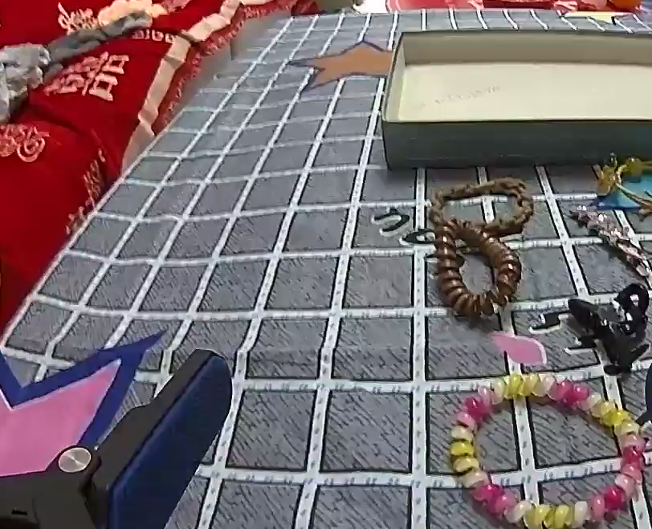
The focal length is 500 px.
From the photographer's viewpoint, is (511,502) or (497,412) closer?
(511,502)

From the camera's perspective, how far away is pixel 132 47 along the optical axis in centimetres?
114.1

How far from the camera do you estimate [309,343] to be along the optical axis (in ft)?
0.729

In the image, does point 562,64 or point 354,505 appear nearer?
point 354,505

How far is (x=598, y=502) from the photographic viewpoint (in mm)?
136

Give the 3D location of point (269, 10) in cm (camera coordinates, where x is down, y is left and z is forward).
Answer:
(-102.2, 27.4, 184.0)

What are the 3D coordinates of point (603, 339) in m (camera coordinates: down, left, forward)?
(0.034, -0.114, 0.183)

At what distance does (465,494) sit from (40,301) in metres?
0.258

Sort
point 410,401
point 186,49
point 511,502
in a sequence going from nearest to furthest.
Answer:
point 511,502
point 410,401
point 186,49

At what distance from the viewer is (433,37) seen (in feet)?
1.450

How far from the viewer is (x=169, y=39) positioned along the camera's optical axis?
122.1 cm

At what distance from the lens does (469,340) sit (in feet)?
0.674

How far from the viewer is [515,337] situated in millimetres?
201

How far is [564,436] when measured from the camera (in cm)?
16.1

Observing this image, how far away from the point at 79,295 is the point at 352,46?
0.420 meters

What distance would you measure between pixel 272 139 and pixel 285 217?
11.3 centimetres

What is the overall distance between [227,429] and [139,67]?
1132mm

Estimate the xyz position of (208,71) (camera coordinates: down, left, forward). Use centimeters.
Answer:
(-55.4, 36.9, 136.4)

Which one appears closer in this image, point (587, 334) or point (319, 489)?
point (319, 489)

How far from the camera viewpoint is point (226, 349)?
0.228 meters

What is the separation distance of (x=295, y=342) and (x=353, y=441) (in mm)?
60

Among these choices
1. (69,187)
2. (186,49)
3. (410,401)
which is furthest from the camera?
(186,49)

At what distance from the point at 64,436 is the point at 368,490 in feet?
0.473
